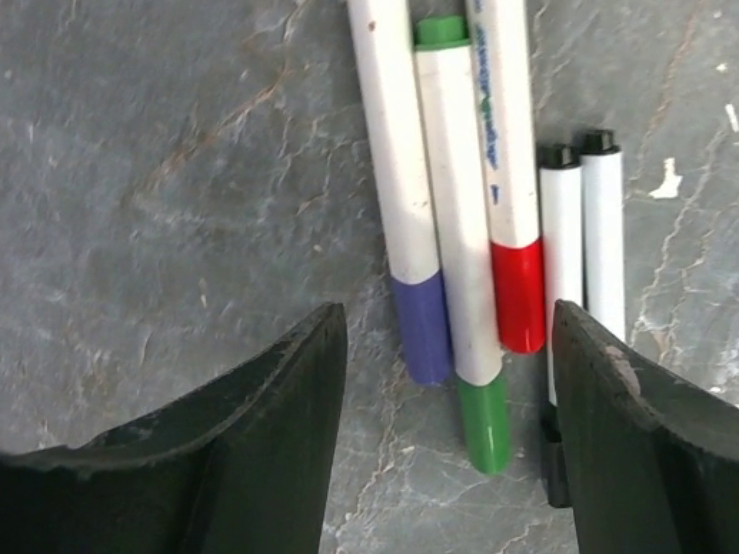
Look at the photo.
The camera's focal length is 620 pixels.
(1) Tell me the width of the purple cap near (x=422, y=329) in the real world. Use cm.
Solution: 1.3 cm.
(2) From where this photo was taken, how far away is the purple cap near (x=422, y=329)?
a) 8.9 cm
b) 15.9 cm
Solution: b) 15.9 cm
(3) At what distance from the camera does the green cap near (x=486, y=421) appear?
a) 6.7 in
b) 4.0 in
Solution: a) 6.7 in
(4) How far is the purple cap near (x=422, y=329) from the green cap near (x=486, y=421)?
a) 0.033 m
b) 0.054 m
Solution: a) 0.033 m
